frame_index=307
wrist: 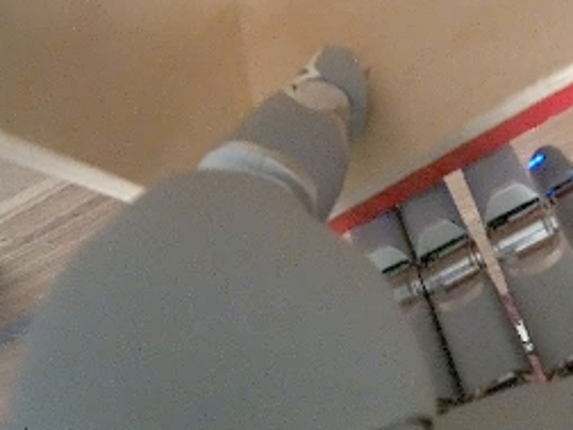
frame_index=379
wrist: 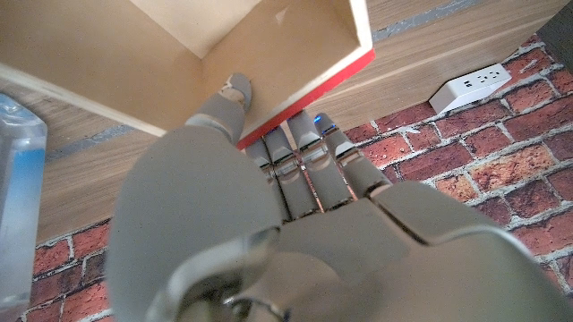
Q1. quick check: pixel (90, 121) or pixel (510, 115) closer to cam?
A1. Pixel (90, 121)

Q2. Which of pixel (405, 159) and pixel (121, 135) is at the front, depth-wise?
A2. Pixel (121, 135)

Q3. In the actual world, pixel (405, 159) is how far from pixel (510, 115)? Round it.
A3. About 11 inches

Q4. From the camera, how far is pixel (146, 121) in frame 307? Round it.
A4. About 6 inches

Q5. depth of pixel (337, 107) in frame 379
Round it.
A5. About 16 inches

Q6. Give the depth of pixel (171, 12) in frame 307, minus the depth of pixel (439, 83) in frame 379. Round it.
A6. -12 inches

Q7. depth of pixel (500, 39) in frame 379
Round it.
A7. About 15 inches

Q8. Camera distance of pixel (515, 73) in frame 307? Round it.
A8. About 4 inches

